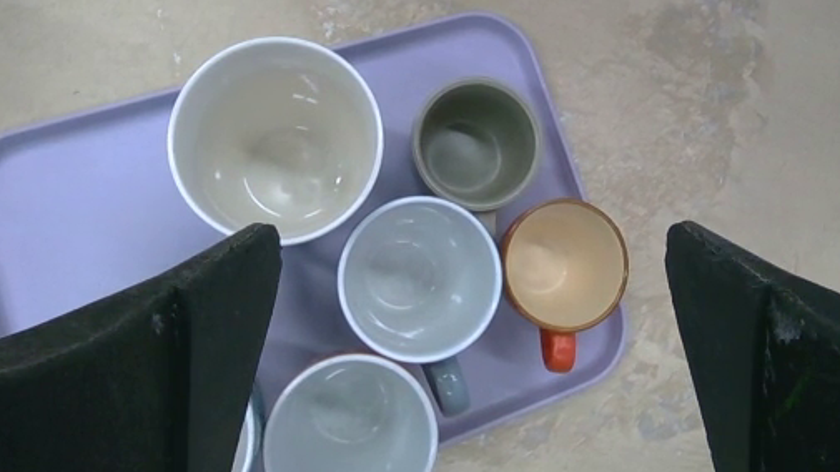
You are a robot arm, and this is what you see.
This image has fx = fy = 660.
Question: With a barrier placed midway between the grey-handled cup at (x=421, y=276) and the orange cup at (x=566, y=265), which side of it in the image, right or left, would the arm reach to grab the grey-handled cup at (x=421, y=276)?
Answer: left

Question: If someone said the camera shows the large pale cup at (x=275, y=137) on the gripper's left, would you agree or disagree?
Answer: agree

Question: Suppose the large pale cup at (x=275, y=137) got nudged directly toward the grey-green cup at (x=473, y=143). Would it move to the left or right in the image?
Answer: right

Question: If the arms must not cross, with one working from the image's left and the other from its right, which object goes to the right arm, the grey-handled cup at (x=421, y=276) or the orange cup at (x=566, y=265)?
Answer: the orange cup

